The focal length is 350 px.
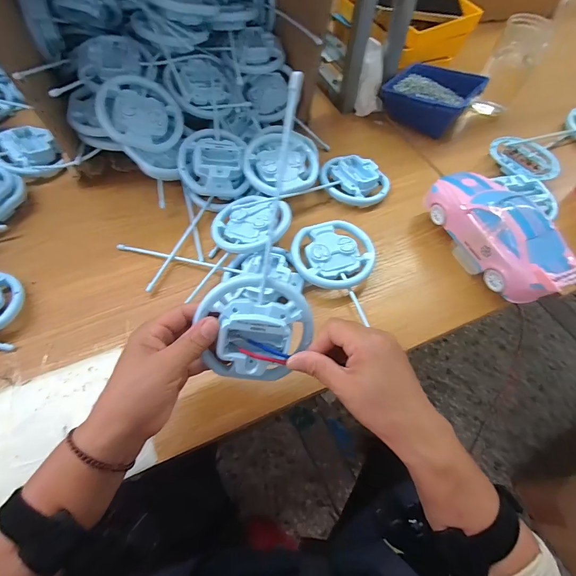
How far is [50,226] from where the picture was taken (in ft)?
1.647

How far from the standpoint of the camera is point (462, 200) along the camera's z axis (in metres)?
0.424

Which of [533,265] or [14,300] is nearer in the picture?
[533,265]

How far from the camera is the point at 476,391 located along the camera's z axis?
3.680 feet

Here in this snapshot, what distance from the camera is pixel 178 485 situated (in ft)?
1.669

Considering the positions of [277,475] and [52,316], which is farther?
[277,475]

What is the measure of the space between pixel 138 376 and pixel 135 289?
8.25 inches

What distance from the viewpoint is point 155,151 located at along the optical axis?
479 mm

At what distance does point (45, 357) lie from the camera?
396 millimetres

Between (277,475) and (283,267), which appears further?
(277,475)

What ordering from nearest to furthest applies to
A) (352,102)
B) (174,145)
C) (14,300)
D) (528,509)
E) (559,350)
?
1. (14,300)
2. (174,145)
3. (352,102)
4. (528,509)
5. (559,350)

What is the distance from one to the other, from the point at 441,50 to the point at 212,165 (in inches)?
19.72

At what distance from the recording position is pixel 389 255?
474mm

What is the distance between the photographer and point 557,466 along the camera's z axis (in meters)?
1.033

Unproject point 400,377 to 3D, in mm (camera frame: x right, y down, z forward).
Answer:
(87, 69, 270)

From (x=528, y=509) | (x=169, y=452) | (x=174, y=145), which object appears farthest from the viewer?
(x=528, y=509)

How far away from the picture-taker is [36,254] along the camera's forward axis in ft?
1.545

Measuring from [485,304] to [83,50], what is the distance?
61.9 centimetres

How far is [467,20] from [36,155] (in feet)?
2.467

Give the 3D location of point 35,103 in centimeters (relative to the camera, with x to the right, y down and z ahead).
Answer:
(-29.9, -21.9, 41.3)

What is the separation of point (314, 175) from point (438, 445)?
0.371m

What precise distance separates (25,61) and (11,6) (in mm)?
67

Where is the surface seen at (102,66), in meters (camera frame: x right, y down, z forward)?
(-0.251, -0.300, 0.472)
